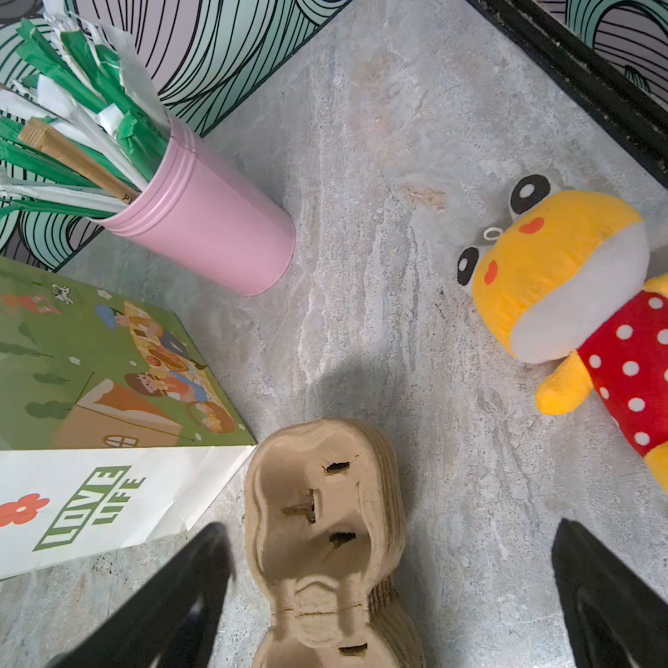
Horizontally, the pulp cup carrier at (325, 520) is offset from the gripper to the left.
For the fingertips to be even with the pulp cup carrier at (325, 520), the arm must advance 5.2 inches.
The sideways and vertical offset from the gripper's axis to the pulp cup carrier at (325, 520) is 1.8 inches left and 6.3 inches down.
